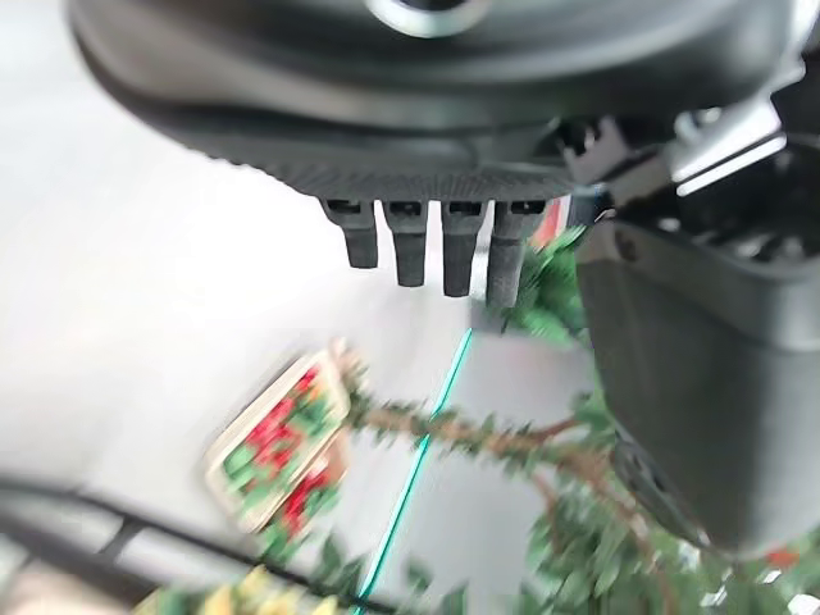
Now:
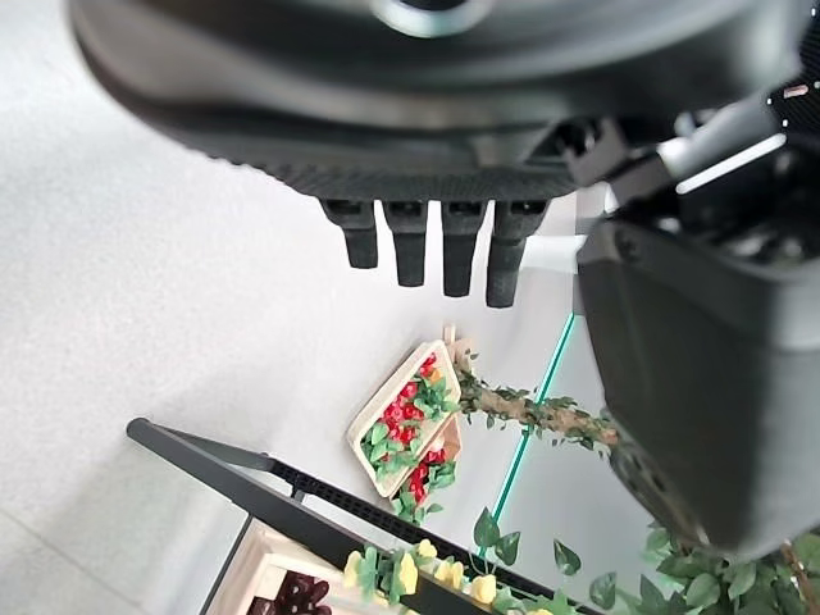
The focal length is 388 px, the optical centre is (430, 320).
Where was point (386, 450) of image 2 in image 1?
[252, 475]
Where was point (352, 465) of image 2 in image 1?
[205, 497]
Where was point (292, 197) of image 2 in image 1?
[128, 176]
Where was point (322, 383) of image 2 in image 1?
[166, 400]
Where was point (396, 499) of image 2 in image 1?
[264, 532]
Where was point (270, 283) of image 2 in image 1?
[91, 276]
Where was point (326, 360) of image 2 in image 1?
[172, 373]
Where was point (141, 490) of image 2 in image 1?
out of view
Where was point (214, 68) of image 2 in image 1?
on the gripper
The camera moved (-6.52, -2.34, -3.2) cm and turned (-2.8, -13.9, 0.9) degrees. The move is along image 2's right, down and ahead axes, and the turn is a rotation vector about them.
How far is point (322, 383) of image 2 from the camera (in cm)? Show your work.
In image 1: (166, 400)
Lens distortion: small
With the camera's turn undone = (166, 400) rotated by (2.8, 13.9, -0.9) degrees = (289, 375)
Disparity in x = 289 - 322 = -33 px
Pixels from centre = 289 - 430 = -141 px
Depth = (focal length × move right - pixels from centre × move ahead) / disparity = (388 × (-6.52) - (-141) × (-3.2)) / (-33) = (-2529.76 - 451.2) / (-33) = -2980.96 / (-33) = 90.3 cm
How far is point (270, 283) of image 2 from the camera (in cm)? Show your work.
In image 1: (91, 276)
Lens distortion: small
With the camera's turn undone = (91, 276) rotated by (2.8, 13.9, -0.9) degrees = (228, 269)
Disparity in x = 228 - 270 = -42 px
Pixels from centre = 228 - 430 = -202 px
Depth = (focal length × move right - pixels from centre × move ahead) / disparity = (388 × (-6.52) - (-202) × (-3.2)) / (-42) = (-2529.76 - 646.4) / (-42) = -3176.16 / (-42) = 75.6 cm
